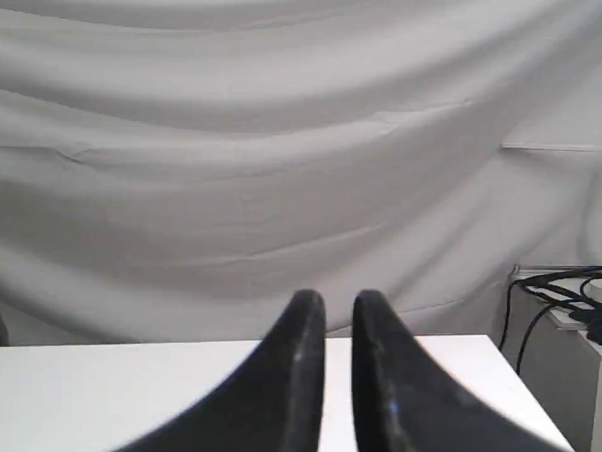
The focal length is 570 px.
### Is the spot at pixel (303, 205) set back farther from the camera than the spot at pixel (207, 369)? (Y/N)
Y

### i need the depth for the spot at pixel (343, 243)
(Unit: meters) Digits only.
1.127

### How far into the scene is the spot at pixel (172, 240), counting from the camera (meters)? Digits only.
1.074

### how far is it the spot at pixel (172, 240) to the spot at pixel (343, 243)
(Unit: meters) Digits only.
0.322

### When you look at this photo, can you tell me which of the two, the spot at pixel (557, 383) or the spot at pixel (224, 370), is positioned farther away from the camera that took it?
spot at pixel (557, 383)

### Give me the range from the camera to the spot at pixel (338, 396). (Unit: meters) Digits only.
0.561

